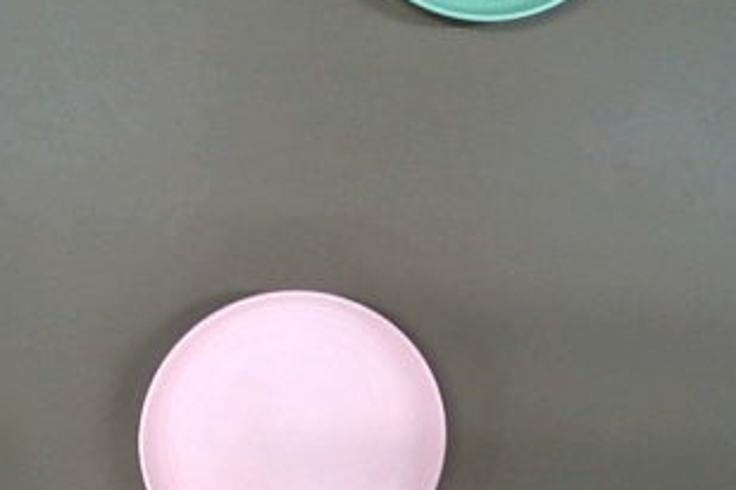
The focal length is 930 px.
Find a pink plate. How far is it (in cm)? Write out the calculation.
Pixel: (291, 417)
Opposite edges: (139, 438), (444, 438)
Size in the image = 444 - 139 = 305 px
Real size ≈ 19.9 cm
Distance from the camera = focal length * real size / size in the image = 930 * 19.9 / 305 = 60.7 cm
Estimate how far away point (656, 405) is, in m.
0.64
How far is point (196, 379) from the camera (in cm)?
60.2
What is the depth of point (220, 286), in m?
0.60
